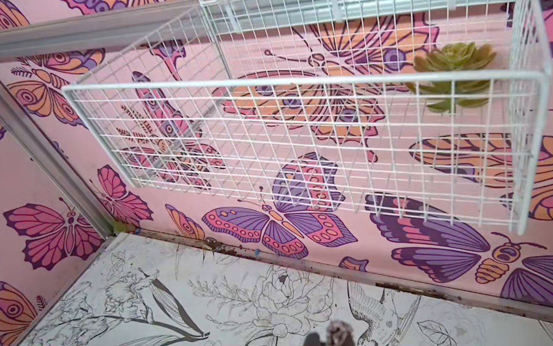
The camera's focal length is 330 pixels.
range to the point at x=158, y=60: 45.5 cm
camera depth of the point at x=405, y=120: 34.3 cm
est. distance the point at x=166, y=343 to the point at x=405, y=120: 47.6 cm
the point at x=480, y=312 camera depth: 41.9 cm
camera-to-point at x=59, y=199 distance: 77.0 cm
